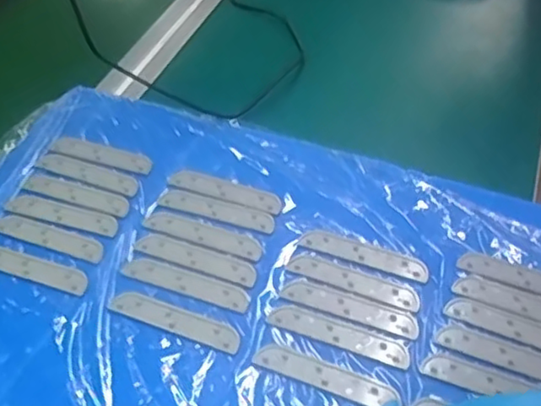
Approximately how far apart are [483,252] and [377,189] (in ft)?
0.25

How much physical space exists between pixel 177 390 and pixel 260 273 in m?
0.08

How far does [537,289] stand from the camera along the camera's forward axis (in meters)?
0.34

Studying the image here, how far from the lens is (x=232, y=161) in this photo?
42.5 cm

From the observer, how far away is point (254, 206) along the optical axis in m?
0.40

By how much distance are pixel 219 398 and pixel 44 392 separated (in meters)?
0.09

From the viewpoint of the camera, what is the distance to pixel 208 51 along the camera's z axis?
1.725ft

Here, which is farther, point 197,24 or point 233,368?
point 197,24

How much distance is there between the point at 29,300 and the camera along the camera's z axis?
36.6 centimetres

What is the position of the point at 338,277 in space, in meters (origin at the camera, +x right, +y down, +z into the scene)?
(0.039, 0.042, 0.357)

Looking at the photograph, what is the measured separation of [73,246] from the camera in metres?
0.39

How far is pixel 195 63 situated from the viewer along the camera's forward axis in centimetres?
51.4

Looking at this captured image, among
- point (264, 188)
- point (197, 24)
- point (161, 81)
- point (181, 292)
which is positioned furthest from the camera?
point (197, 24)

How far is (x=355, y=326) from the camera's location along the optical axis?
0.33 m

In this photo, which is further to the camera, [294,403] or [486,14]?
[486,14]

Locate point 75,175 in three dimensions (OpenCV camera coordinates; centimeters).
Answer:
(-12.9, -1.8, 43.3)

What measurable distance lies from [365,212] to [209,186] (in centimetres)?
10.4

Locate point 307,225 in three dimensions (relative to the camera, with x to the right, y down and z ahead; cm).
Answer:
(2.3, 1.4, 38.4)

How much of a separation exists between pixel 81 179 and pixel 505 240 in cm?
27.5

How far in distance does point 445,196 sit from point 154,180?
18.9cm

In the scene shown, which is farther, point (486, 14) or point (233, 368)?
point (486, 14)

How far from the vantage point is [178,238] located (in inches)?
15.27

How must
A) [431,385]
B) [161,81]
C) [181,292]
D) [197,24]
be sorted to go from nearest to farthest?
[431,385] < [181,292] < [161,81] < [197,24]
